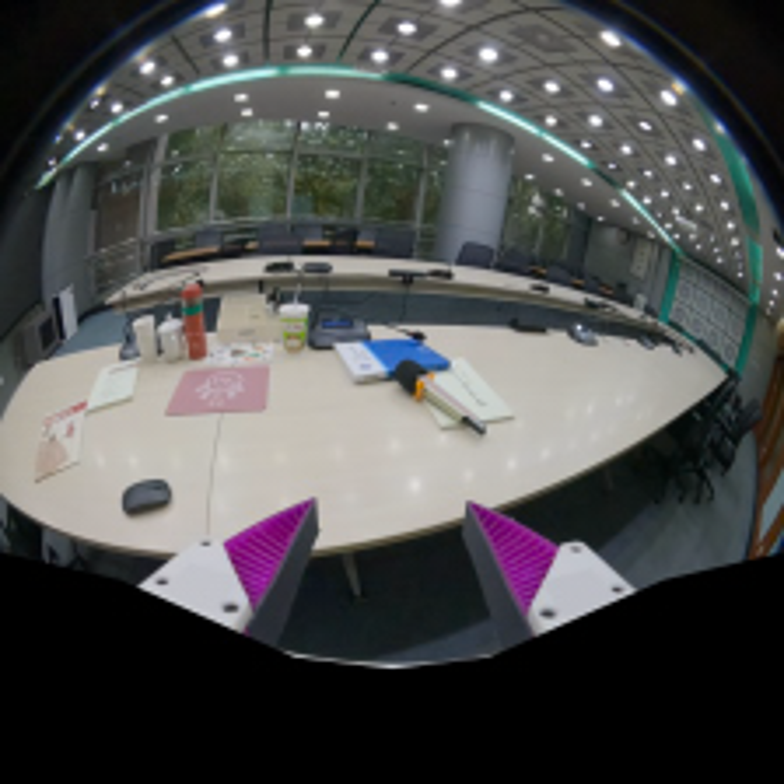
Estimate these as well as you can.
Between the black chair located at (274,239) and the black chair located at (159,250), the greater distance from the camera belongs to the black chair located at (159,250).
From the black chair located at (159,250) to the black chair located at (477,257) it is 501.2 centimetres.
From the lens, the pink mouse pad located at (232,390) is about 68.0 centimetres away.
